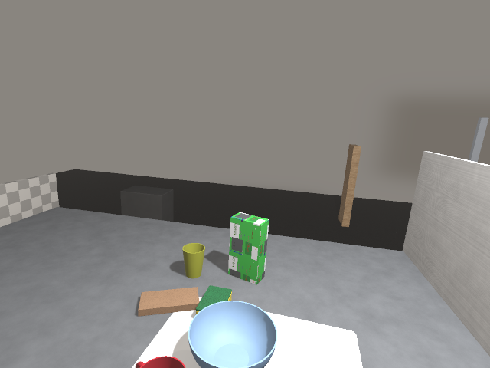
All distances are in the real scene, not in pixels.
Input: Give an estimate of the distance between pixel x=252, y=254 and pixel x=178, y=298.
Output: 25 centimeters
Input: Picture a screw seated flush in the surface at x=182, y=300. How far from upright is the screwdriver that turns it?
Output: 0 degrees
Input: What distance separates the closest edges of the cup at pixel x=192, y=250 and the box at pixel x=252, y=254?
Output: 8 centimeters
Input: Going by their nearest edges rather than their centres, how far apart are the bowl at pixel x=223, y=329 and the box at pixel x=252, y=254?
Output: 19 centimeters
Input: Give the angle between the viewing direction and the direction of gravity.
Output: 76 degrees
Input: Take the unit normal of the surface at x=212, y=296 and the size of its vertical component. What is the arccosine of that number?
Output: 0 degrees
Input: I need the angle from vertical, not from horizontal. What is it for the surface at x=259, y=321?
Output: 20 degrees
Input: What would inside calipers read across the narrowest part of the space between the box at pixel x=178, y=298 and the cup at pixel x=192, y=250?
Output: 7 centimeters
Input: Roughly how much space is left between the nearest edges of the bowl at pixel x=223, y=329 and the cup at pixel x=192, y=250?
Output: 22 centimeters
